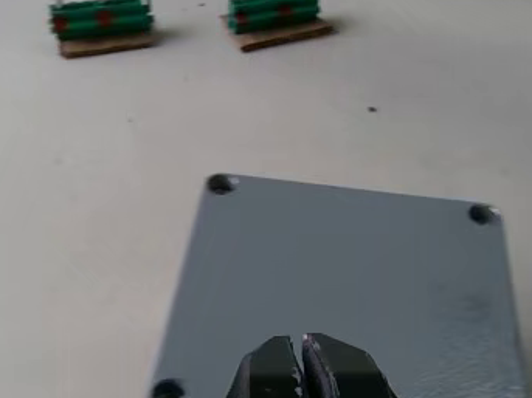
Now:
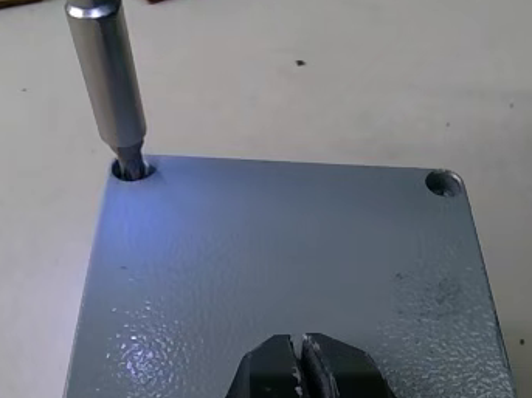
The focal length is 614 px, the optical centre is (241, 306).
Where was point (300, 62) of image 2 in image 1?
[372, 109]
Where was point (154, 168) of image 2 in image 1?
[239, 185]
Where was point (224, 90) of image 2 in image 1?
[302, 129]
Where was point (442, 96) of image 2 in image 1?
[502, 144]
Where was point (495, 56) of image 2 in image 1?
out of view
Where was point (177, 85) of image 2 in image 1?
[262, 123]
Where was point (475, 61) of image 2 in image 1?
out of view
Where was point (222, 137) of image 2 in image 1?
[298, 168]
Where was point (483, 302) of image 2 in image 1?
[507, 309]
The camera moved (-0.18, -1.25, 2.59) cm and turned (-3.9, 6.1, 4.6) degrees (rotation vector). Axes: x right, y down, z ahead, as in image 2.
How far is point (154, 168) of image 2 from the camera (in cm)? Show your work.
In image 1: (239, 185)
Lens distortion: small
Corrected for the turn = (239, 185) rotated by (3.9, -6.1, -4.6) degrees = (161, 143)
Disparity in y = 143 − 168 = -25 px
Pixels from centre = 143 − 306 = -163 px
Depth = (focal length × move down − pixels from centre × move ahead) ÷ disparity = (614 × (-1.25) − (-163) × 2.59) ÷ (-25) = (-767.5 − (-422.17)) ÷ (-25) = -345.33 ÷ (-25) = 13.8 cm
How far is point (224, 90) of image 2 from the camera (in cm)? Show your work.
In image 1: (302, 129)
Lens distortion: small
Corrected for the turn = (302, 129) rotated by (3.9, -6.1, -4.6) degrees = (221, 82)
Disparity in y = 82 − 90 = -8 px, too small to triangulate
Estimated depth ≈ 22.8 cm
